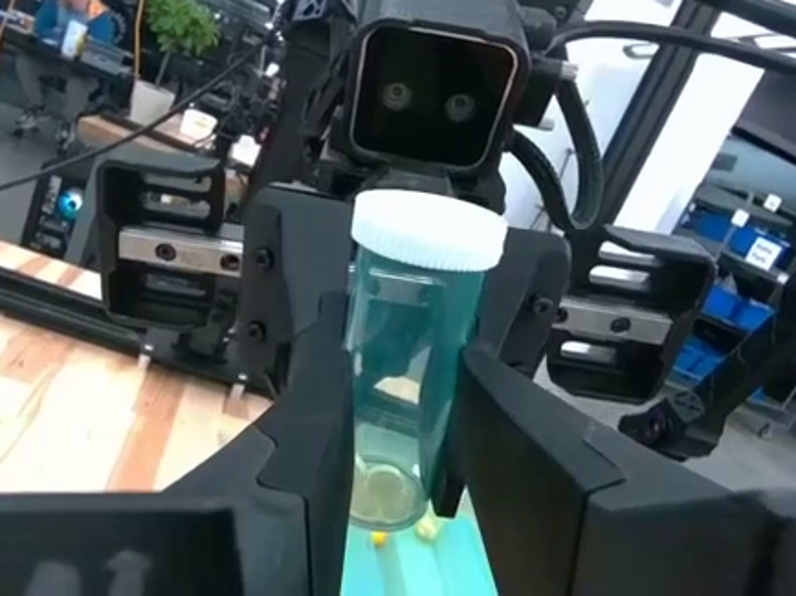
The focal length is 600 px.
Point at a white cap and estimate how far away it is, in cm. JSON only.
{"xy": [428, 230], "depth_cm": 9.4}
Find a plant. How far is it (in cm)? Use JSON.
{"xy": [184, 26], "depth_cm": 199.6}
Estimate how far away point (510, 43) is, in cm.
16.6
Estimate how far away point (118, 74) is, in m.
3.346
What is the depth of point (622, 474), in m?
0.060
